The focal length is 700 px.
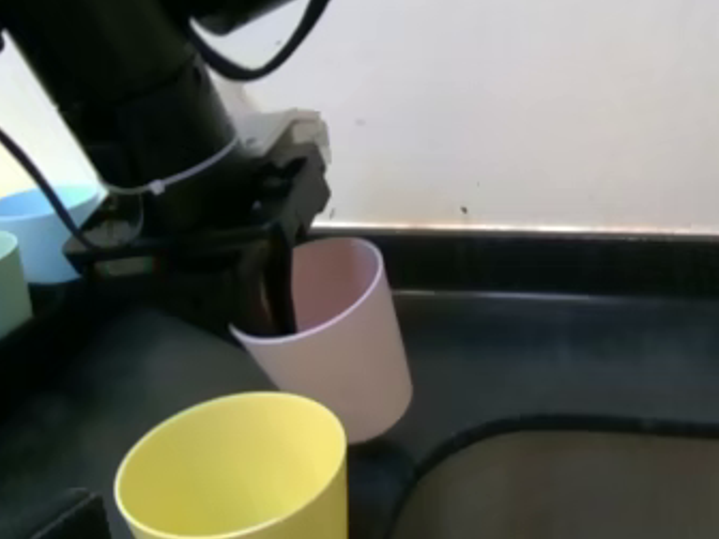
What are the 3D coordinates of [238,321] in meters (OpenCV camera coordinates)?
(-0.049, 0.022, 0.296)

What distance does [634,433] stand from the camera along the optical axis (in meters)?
0.368

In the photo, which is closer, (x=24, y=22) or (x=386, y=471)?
(x=24, y=22)

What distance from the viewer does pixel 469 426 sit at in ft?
1.276

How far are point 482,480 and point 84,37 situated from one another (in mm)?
261

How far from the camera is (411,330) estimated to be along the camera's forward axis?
0.502 meters

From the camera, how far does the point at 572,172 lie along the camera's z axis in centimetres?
48.7

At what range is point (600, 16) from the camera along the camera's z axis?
441 mm

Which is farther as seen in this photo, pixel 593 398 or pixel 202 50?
pixel 593 398

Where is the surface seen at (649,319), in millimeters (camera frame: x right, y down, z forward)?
(205, 35, 473)

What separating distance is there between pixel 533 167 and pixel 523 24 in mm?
97

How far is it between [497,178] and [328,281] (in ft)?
0.694

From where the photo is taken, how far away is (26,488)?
0.394 metres

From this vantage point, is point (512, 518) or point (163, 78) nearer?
point (163, 78)

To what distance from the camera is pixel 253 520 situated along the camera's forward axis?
288 millimetres

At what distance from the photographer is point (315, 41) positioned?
1.647ft

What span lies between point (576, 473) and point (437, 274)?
0.218 m

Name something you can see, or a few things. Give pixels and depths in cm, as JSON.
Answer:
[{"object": "pink cup", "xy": [339, 343], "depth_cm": 30.2}]
